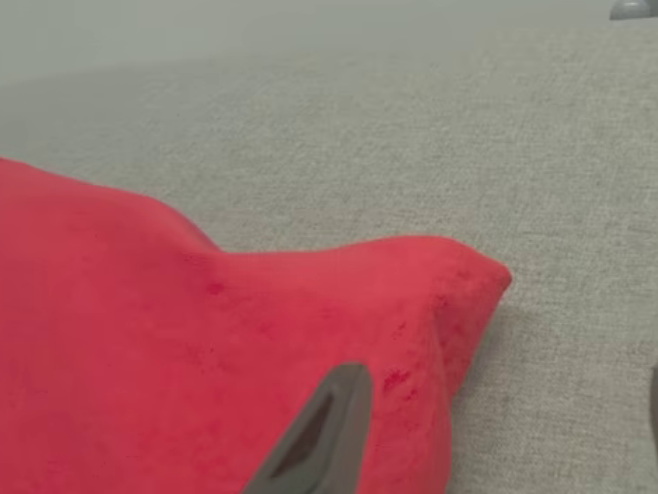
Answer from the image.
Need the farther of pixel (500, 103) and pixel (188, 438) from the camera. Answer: It's pixel (500, 103).
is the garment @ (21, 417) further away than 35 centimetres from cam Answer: no
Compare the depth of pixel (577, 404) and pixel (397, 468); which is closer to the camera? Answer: That's pixel (397, 468).
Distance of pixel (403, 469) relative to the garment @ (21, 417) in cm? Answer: Looks like 9.2 centimetres.
